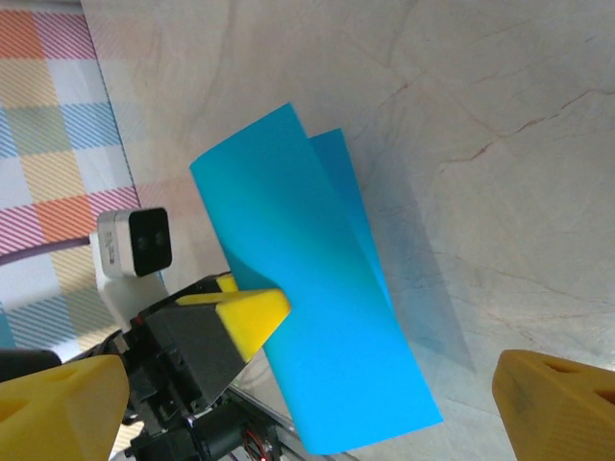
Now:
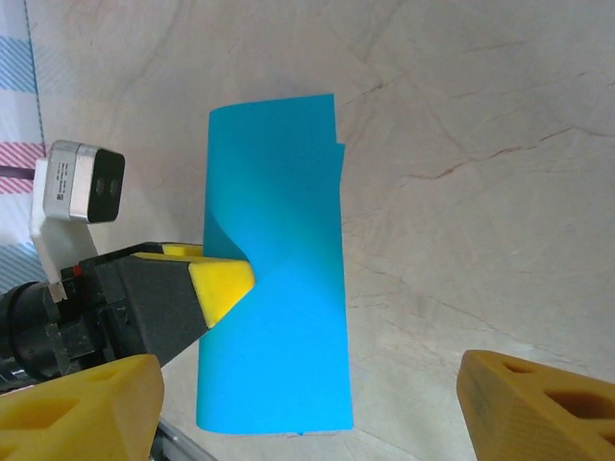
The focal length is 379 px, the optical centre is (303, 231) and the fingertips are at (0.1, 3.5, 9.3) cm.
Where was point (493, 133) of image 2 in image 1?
[516, 110]
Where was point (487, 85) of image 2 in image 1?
[502, 67]
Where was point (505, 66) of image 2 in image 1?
[516, 46]
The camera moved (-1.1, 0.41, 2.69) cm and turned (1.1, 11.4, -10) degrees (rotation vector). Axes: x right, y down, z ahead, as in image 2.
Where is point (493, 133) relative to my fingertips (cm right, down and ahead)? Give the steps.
In image 1: (516, 110)
Lens distortion: small
Without the rotation = (516, 110) rotated by (-1.1, -11.4, 10) degrees = (440, 157)
Disparity in x = 440 - 493 = -53 px
Pixels from centre = 440 - 303 = 137 px
Depth = (focal length · move right - pixels from centre · move ahead) / disparity = (379 · (-1.1) - 137 · 2.69) / (-53) = (-416.9 - 368.53) / (-53) = -785.43 / (-53) = 14.8 cm
Right of the camera = (x - centre x) · depth / focal length = (493 - 303) · 14.8 / 379 = 7.4 cm
Down from the camera = (y - centre y) · depth / focal length = (133 - 231) · 14.8 / 379 = -3.8 cm
From the fingertips = (right, down, depth) - fingertips = (7.4, -3.8, 14.8) - (0.1, 3.5, 9.3) = (7.3, -7.3, 5.5) cm
Between the fingers? no
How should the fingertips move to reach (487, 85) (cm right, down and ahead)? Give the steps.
In image 1: (502, 67)
Lens distortion: small
Without the rotation = (502, 67) rotated by (-1.1, -11.4, 10) degrees = (435, 116)
Disparity in x = 435 - 487 = -52 px
Pixels from centre = 435 - 303 = 132 px
Depth = (focal length · move right - pixels from centre · move ahead) / disparity = (379 · (-1.1) - 132 · 2.69) / (-52) = (-416.9 - 355.08) / (-52) = -771.98 / (-52) = 14.8 cm
Right of the camera ≈ 7.3 cm
Down from the camera ≈ -5.8 cm
From the fingertips = (right, down, depth) - fingertips = (7.3, -5.8, 14.8) - (0.1, 3.5, 9.3) = (7.2, -9.3, 5.5) cm
Between the fingers? no
